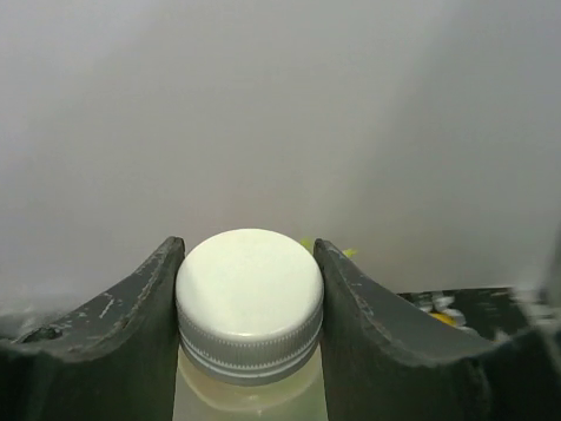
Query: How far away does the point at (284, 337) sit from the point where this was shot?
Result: 11.1 cm.
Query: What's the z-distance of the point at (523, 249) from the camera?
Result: 75.4 cm.
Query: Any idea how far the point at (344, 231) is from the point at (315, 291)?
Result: 60.6 cm.
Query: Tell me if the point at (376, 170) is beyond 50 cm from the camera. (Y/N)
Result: Y.
